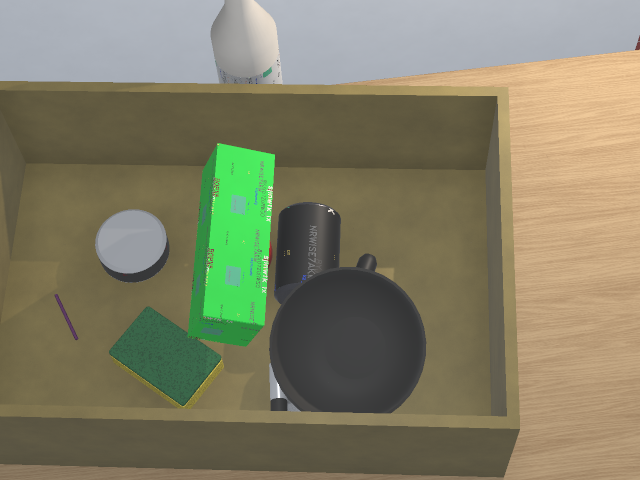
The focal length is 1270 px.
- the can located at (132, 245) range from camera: 151 centimetres.
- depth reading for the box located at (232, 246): 137 centimetres.
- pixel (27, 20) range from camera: 196 centimetres.
